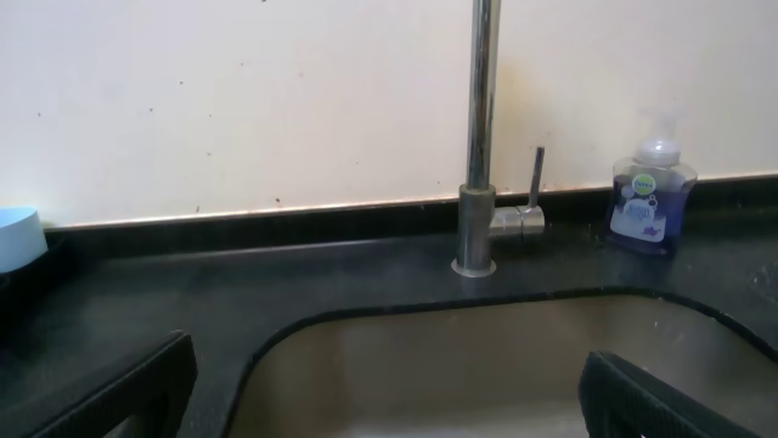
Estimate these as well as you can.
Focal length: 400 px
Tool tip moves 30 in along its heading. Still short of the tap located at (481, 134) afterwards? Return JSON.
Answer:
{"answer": false}
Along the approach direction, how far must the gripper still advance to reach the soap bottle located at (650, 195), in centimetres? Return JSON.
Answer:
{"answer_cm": 28.4}
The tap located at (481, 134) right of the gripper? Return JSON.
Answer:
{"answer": true}
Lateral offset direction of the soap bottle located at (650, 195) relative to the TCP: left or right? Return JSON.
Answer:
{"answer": "right"}
